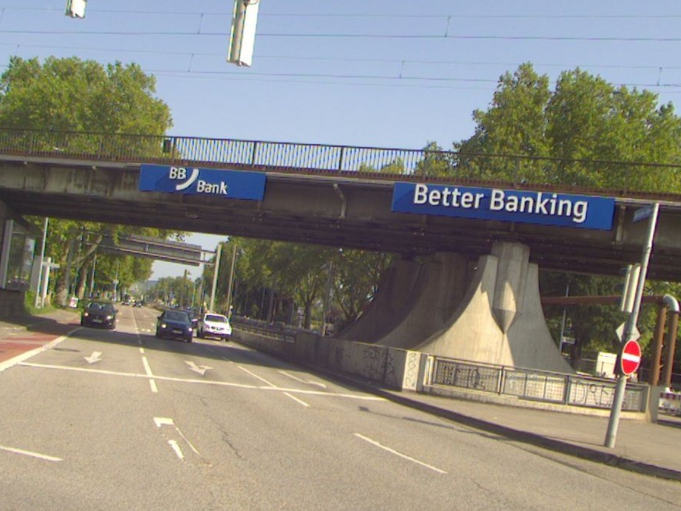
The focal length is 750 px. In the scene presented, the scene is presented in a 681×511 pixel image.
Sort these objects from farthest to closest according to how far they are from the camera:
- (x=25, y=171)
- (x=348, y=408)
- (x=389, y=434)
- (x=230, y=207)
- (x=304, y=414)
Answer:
(x=25, y=171), (x=230, y=207), (x=348, y=408), (x=304, y=414), (x=389, y=434)

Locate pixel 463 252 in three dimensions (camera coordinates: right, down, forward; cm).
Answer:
(498, -10, 3038)

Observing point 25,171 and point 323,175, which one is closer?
point 323,175

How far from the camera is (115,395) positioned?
506 inches

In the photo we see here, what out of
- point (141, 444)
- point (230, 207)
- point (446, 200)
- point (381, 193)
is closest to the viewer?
point (141, 444)

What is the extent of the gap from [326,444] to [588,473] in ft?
13.0

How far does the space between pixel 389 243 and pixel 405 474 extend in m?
25.0

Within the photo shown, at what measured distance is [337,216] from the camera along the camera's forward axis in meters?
26.0

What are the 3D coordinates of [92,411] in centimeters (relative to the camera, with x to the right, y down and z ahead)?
(-348, 211, 1038)

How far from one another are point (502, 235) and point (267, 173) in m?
8.10

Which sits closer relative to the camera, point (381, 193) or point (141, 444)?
point (141, 444)

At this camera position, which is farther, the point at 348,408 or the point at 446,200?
the point at 446,200

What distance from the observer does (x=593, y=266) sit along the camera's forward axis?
2861cm

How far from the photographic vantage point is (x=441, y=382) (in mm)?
19730

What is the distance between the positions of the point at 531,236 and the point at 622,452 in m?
12.1

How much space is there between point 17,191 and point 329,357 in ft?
47.7

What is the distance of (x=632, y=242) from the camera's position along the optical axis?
22761mm

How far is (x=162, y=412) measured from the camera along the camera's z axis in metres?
11.3

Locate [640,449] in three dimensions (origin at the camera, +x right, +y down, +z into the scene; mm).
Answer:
(5392, 3349, 13117)

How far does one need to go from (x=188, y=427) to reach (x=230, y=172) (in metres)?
16.9

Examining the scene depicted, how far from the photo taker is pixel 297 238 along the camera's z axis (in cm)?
3293

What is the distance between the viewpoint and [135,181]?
29.0m

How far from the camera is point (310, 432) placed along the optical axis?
37.1 ft
